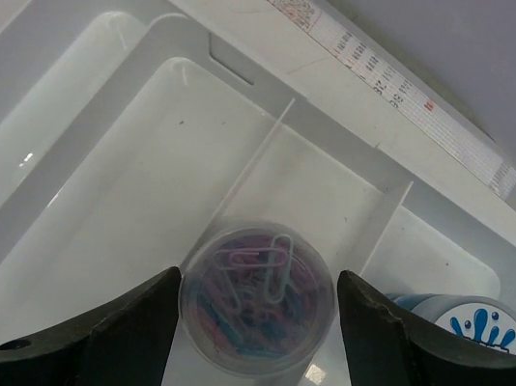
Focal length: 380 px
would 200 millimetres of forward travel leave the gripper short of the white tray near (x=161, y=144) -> no
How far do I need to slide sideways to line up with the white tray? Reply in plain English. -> 59 millimetres to the left or so.
